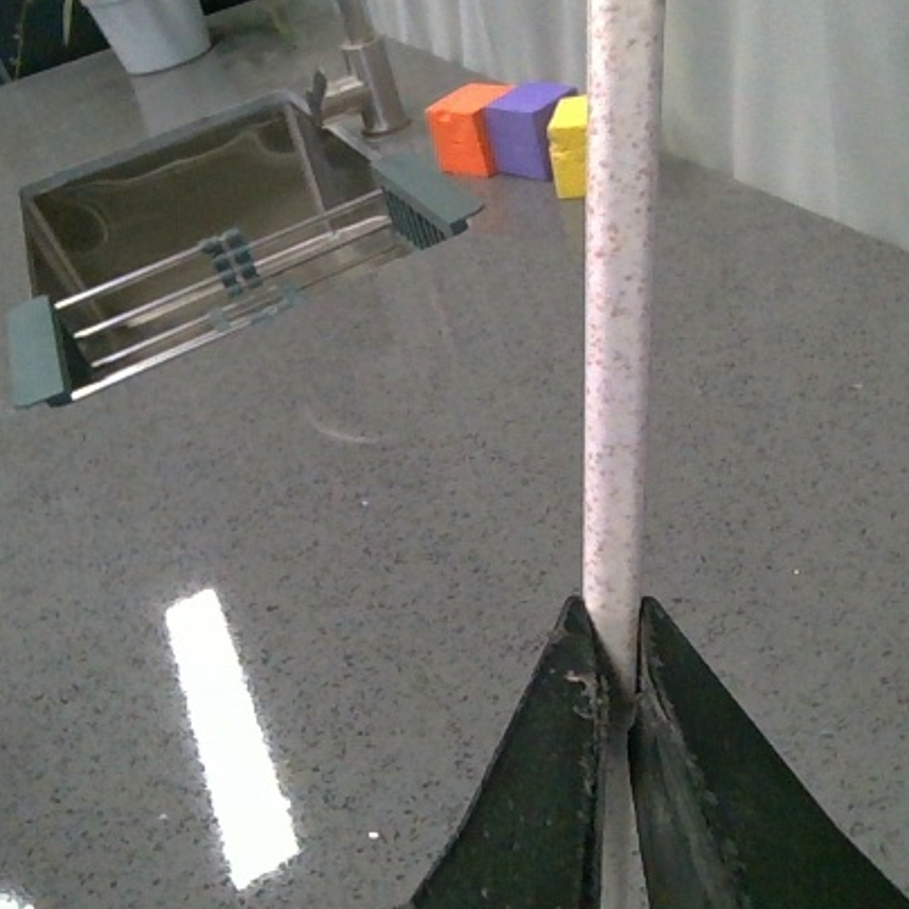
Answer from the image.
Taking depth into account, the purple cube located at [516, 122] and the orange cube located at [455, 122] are 0.062 metres apart.
